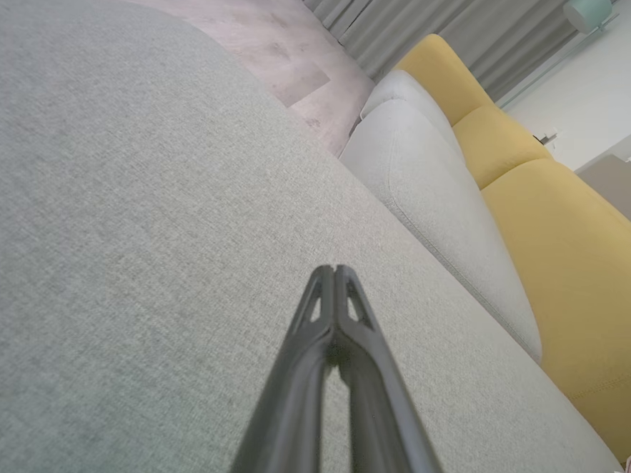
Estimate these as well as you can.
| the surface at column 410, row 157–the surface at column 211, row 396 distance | 0.77 meters |
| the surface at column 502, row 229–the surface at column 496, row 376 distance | 1.06 meters |
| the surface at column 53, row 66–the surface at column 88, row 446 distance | 0.20 meters |
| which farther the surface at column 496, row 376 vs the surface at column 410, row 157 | the surface at column 410, row 157 |
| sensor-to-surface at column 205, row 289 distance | 0.17 meters |
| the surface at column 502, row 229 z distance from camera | 1.25 meters |
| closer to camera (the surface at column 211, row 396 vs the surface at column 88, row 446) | the surface at column 88, row 446 |
